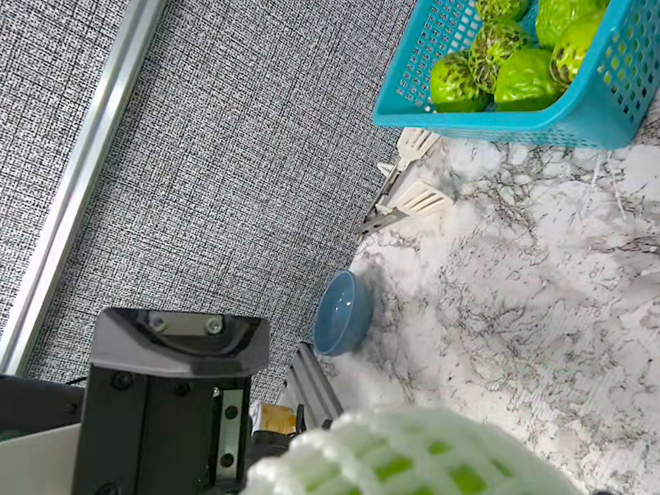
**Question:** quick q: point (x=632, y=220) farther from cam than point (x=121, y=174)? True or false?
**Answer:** False.

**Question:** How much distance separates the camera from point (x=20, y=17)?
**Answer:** 66.2 centimetres.

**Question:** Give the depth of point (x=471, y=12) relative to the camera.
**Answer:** 58.1 centimetres.

